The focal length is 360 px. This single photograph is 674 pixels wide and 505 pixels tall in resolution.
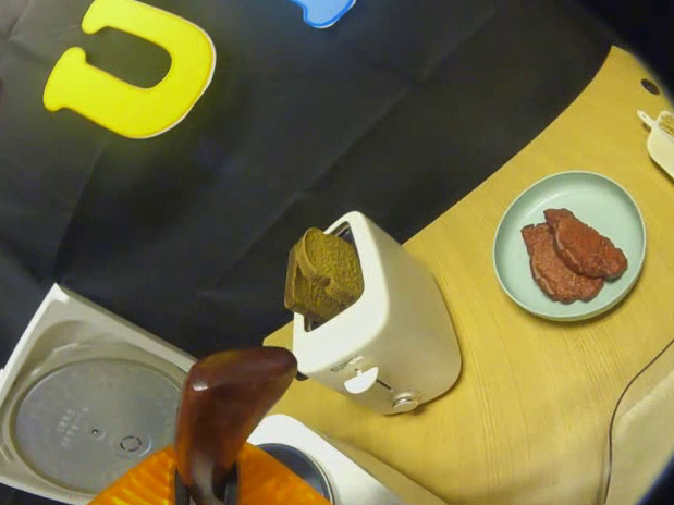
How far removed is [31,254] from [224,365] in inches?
31.75

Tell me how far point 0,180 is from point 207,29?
1.851ft

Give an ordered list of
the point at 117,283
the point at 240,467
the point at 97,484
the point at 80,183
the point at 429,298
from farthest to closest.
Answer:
1. the point at 117,283
2. the point at 80,183
3. the point at 429,298
4. the point at 97,484
5. the point at 240,467

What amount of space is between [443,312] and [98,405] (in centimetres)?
39.6

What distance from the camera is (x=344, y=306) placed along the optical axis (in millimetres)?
353

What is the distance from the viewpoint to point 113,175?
537 mm

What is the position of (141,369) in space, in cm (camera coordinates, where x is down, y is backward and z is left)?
(10.9, -23.5, 15.4)

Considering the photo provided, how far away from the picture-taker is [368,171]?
0.59 metres

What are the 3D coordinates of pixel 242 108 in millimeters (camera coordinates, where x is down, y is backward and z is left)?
(-272, -518, 133)

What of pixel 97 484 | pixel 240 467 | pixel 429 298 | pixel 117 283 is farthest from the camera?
pixel 117 283

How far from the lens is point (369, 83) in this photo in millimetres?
499

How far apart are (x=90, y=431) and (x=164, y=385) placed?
0.09 m

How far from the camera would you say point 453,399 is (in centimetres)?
36.6

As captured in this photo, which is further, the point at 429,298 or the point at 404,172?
the point at 404,172

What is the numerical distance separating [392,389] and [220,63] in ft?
1.86

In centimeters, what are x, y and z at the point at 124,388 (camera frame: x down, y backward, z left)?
(12.8, -22.7, 16.7)

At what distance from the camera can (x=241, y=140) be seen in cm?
54.9

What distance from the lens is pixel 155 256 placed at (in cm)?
62.4

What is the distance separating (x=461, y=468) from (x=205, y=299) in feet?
1.97

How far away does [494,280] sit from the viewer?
437 millimetres

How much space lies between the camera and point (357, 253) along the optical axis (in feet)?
1.33

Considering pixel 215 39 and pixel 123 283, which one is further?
pixel 123 283

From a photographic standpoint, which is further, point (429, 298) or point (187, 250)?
point (187, 250)
